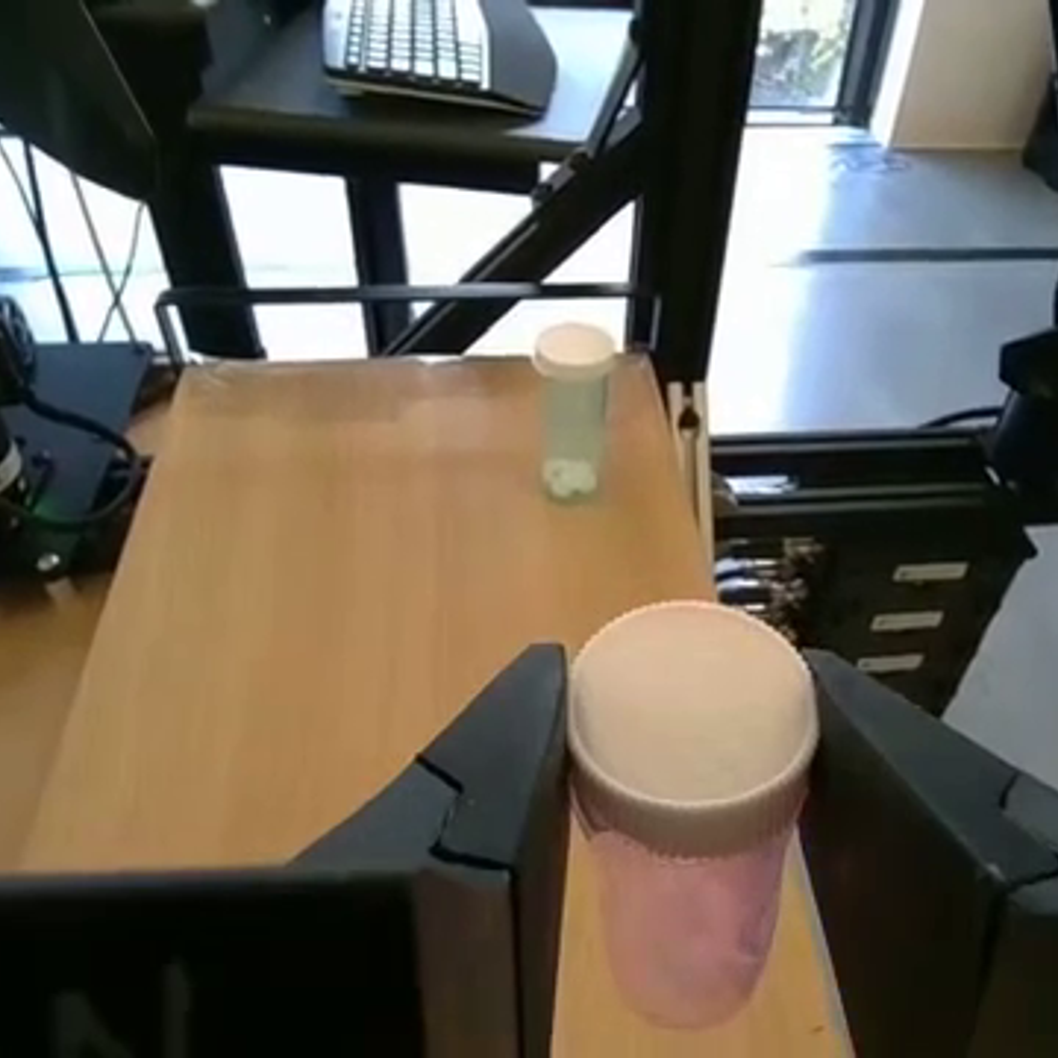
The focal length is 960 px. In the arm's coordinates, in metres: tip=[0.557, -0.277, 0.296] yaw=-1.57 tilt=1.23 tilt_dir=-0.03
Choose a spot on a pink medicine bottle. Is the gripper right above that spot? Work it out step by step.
Pink medicine bottle: pixel (686, 794)
Spot straight below the gripper: (696, 704)
Offset right in the image ≈ -0.003 m
Offset up in the image ≈ -0.017 m
Image right, in the arm's axes = (cos(yaw), sin(yaw)) = (cos(-1.57), sin(-1.57)) = (0.001, -1.000)
Image up, in the arm's axes = (-sin(yaw), cos(yaw)) = (1.000, 0.001)
Move = offset right × image right + offset up × image up = -0.003 × (0.001, -1.000) + (-0.017) × (1.000, 0.001) = (-0.017, 0.003) m
Goal = tip + move = (0.557, -0.277) + (-0.017, 0.003) = (0.540, -0.274) m
Distance to move = √((-0.017)² + 0.003²) = 0.017 m
Lined up (within 0.02 m)? 0.017 < 0.02, so yes
